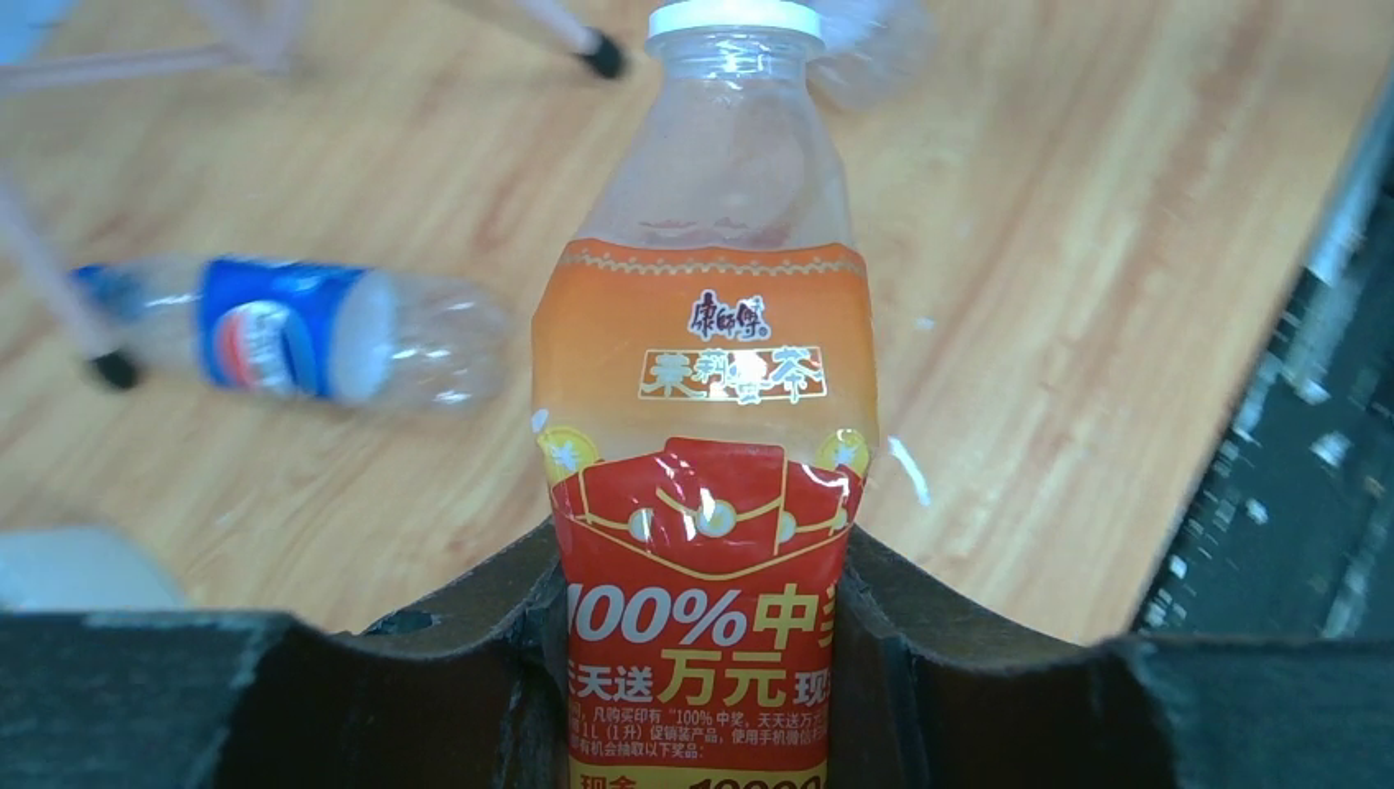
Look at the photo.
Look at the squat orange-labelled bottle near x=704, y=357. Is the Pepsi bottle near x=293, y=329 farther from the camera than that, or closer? farther
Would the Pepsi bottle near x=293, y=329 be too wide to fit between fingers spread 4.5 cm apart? Yes.
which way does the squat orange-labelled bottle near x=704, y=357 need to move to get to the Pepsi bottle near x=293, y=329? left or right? left
